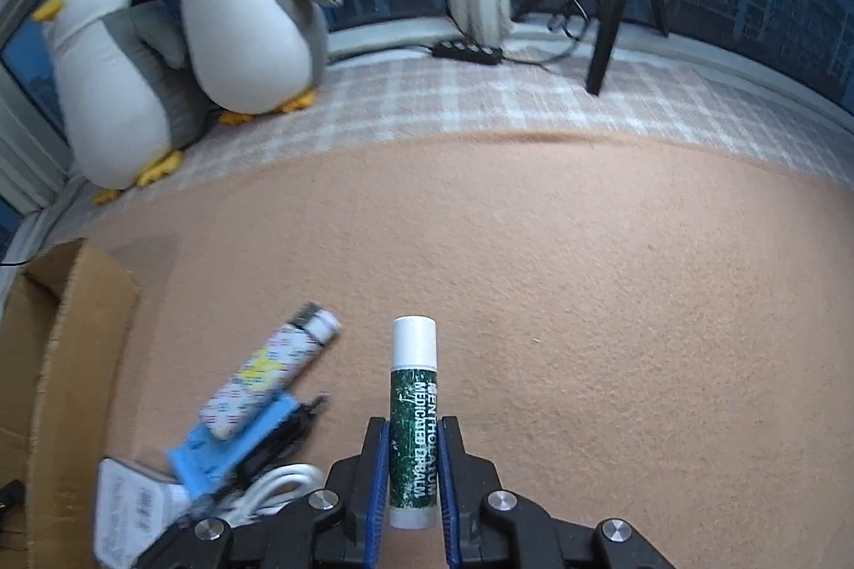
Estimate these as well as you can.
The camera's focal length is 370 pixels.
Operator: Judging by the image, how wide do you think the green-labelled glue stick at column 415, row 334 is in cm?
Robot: 1.5 cm
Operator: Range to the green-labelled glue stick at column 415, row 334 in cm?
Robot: 12.8 cm
